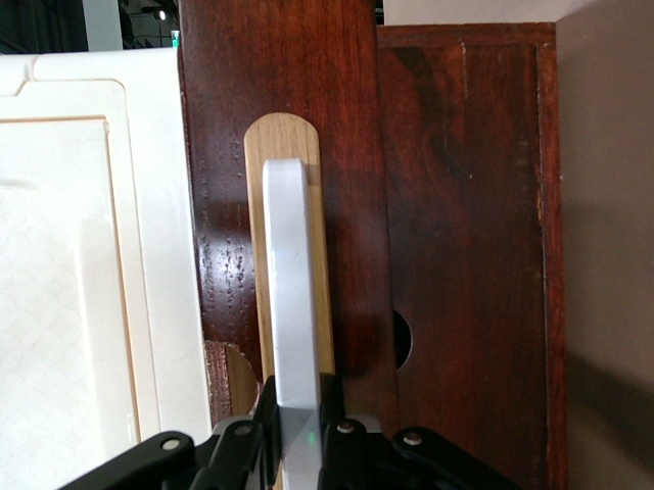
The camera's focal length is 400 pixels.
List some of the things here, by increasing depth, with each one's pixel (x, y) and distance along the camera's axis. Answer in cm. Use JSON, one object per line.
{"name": "dark brown wooden cabinet", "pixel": [439, 144], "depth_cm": 21.3}
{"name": "white cabinet door", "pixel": [101, 353], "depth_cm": 21.8}

